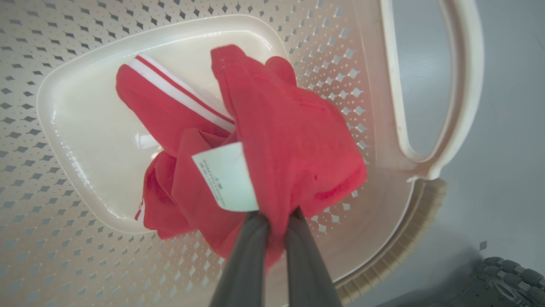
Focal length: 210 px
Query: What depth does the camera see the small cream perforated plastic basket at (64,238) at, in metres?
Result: Close to 0.156 metres.
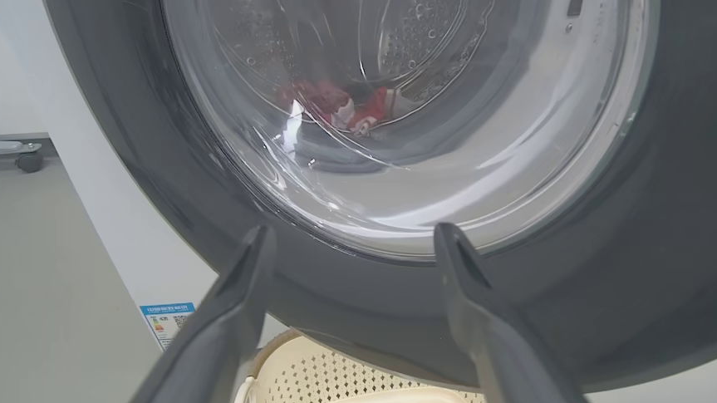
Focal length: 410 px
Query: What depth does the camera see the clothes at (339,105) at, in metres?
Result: Close to 0.391 metres.
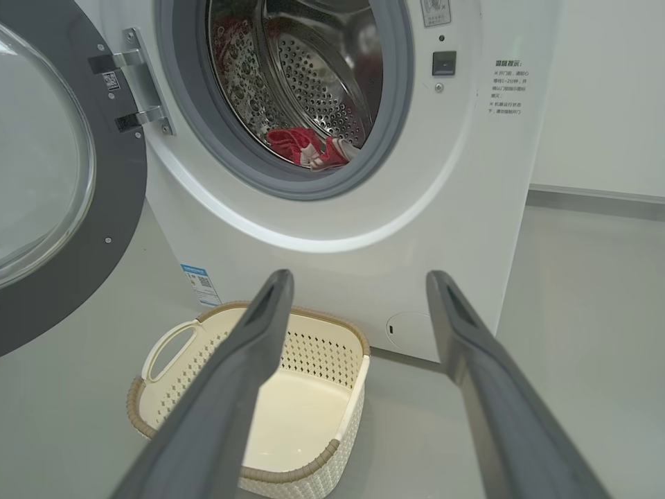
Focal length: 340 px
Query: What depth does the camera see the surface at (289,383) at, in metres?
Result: Close to 0.540 metres.
